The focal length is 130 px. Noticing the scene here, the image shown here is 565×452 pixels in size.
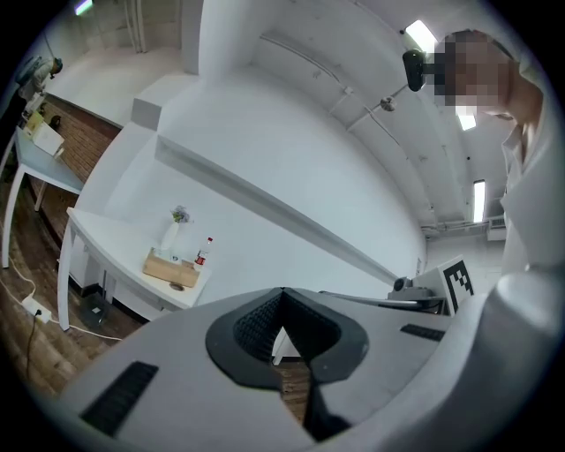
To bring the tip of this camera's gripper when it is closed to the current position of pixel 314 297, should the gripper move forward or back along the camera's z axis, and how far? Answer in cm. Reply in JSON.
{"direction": "back", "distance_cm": 2.1}

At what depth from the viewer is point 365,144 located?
5.617 feet

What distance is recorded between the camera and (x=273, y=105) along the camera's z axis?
114.9 cm

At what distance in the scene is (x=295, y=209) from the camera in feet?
3.611

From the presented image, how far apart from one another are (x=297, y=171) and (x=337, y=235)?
72.1 cm

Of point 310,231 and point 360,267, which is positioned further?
point 360,267

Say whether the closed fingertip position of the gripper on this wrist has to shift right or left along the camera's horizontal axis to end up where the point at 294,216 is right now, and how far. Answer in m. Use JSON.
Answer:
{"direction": "right", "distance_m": 0.112}

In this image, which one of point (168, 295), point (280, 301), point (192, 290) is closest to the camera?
point (280, 301)

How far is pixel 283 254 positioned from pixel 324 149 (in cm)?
120.9

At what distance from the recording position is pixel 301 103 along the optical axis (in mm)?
1315

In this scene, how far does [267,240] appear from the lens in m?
1.133

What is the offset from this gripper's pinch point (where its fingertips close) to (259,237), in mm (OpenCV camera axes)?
(-199, 48, 1001)

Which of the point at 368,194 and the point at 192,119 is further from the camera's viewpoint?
the point at 368,194

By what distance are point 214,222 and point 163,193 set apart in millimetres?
487

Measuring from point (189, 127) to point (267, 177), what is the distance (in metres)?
0.789

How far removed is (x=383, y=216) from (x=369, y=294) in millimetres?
1151

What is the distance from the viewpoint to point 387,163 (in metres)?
1.804

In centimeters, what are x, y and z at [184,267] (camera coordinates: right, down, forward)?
(-40.9, 17.6, 47.3)

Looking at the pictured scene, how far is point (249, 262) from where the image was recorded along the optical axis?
105.7 centimetres

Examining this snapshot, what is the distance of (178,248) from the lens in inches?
33.93

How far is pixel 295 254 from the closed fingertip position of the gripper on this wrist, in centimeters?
113.7

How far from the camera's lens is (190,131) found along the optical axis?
2.680 feet

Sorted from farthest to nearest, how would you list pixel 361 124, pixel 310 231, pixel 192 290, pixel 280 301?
pixel 361 124 > pixel 310 231 > pixel 192 290 > pixel 280 301

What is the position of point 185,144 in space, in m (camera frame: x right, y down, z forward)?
(-0.737, -0.622, 0.802)

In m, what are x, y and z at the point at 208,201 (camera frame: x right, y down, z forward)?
(-0.584, -0.187, 0.983)

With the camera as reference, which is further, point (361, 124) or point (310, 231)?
point (361, 124)

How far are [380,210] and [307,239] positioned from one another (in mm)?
1246
